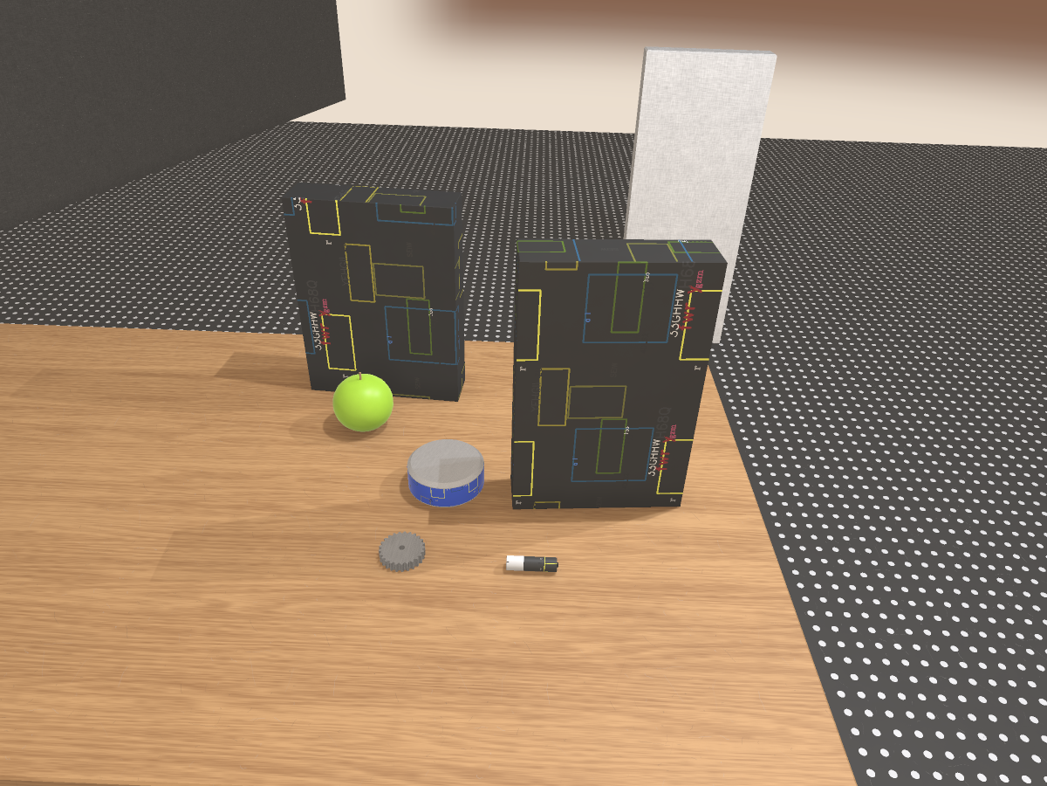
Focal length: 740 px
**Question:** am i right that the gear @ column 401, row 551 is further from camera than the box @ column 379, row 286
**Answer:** no

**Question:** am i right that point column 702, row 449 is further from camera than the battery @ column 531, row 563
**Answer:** yes

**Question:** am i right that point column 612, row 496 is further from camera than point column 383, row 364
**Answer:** no

